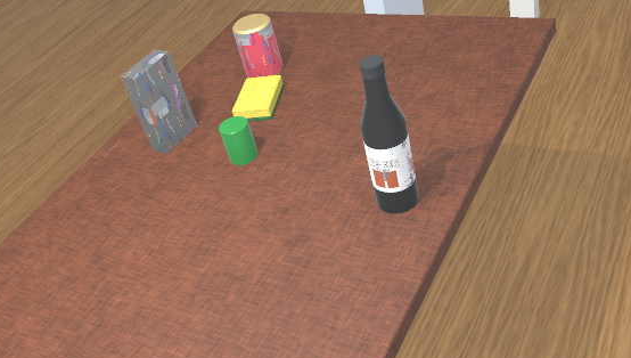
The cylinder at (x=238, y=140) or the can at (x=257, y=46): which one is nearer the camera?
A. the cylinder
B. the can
A.

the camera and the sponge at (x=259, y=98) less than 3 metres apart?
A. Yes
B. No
A.

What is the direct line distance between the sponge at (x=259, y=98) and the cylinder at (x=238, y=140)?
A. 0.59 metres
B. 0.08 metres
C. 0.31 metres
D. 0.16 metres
D.

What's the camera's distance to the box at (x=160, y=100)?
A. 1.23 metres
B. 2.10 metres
A.

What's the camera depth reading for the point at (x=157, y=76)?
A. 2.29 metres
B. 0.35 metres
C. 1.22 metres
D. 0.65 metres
C.

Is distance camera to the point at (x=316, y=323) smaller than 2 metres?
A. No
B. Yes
B.

